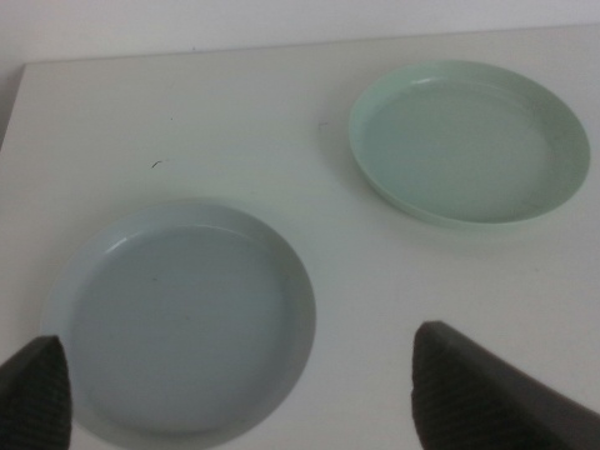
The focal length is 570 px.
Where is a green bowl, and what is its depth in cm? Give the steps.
Location: (470, 143)
Opposite edges: (351, 144), (588, 144)
Span in pixels = 588 − 351 = 237 px
True span ≈ 19.1 cm
Depth = focal length × true span ÷ span in pixels = 570 × 19.1 ÷ 237 = 45.9 cm
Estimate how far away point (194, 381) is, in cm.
37.0
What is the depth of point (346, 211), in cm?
45.7
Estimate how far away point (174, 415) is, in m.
0.357
